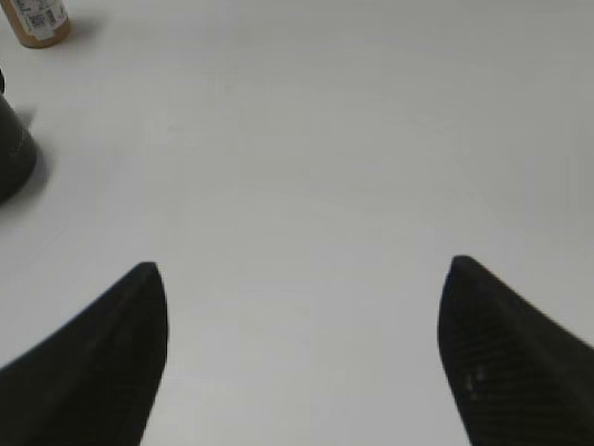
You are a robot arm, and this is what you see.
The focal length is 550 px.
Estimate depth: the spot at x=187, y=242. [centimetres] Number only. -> 38.6
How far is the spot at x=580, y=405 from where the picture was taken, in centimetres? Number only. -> 6.9
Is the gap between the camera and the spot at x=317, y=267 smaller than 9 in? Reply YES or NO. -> NO.
